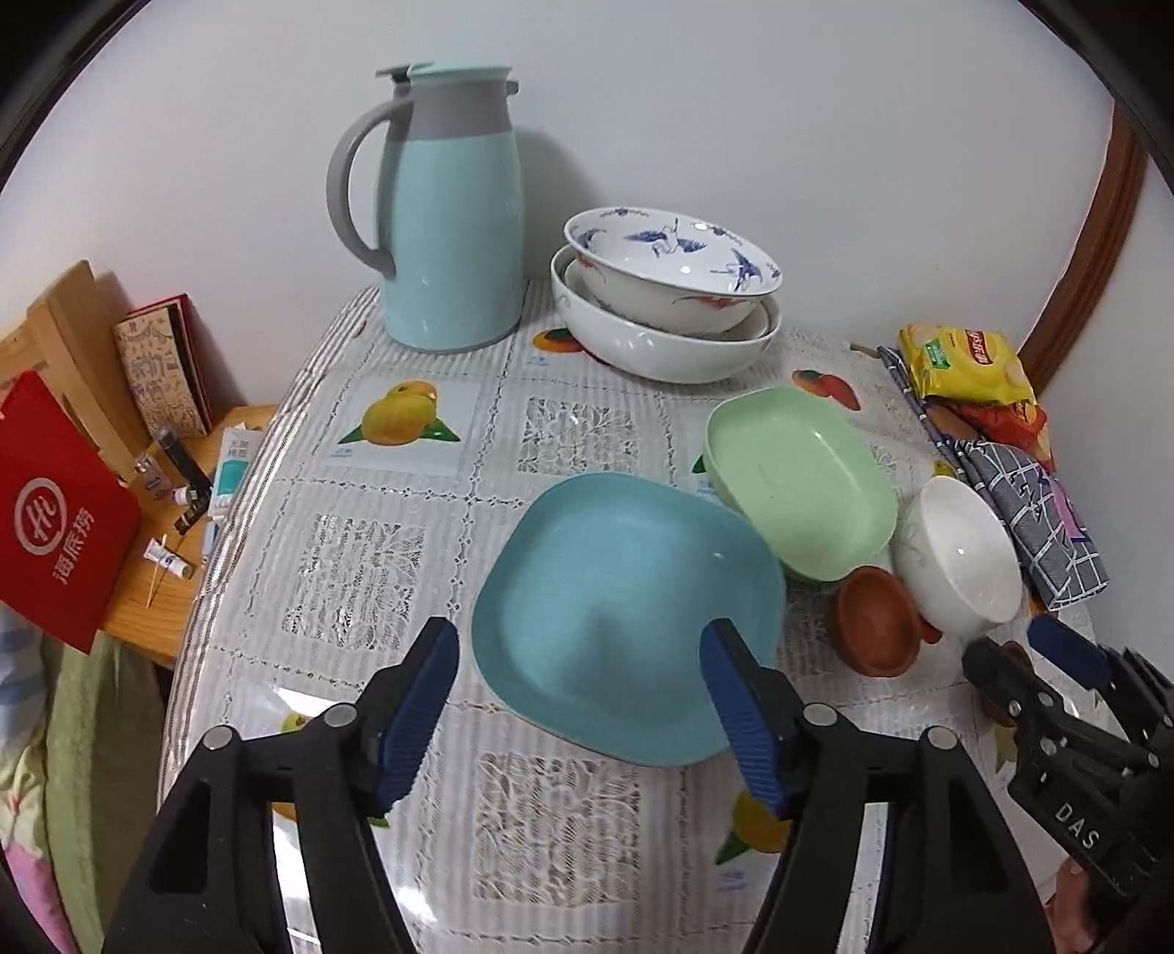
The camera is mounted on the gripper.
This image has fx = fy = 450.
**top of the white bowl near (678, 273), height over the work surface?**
9.7 centimeters

